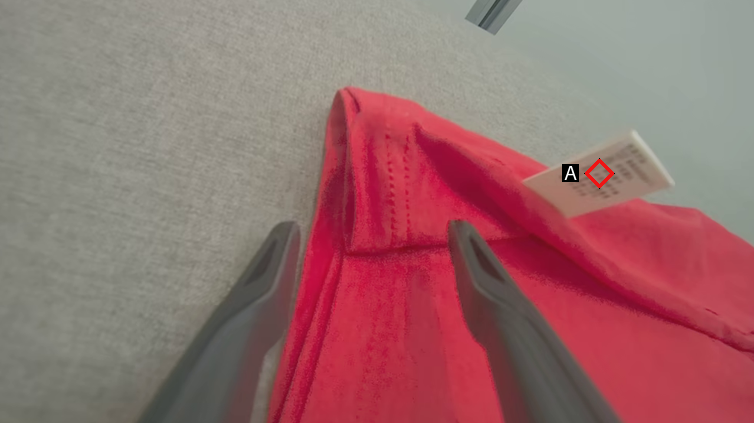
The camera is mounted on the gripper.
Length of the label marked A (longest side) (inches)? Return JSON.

{"value_in": 1.4}

